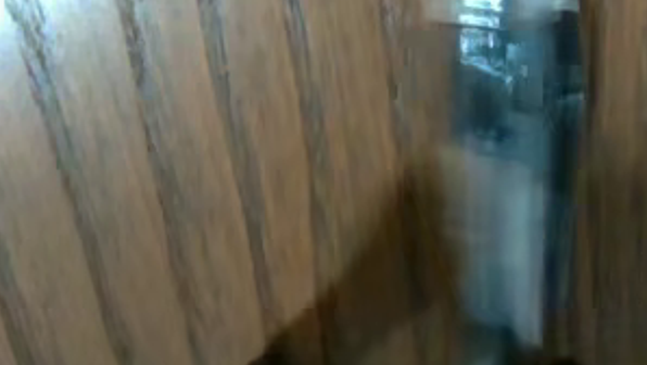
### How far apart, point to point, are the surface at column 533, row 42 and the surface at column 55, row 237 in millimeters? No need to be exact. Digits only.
62

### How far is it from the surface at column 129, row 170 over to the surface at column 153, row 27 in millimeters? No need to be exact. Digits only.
18

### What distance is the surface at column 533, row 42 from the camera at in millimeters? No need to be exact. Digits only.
74

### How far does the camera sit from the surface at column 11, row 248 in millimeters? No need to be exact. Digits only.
93

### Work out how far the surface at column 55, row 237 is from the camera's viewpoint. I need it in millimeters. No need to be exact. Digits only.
92

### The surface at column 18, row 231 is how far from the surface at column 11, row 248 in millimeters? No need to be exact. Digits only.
3

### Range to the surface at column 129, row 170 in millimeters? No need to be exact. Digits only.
87

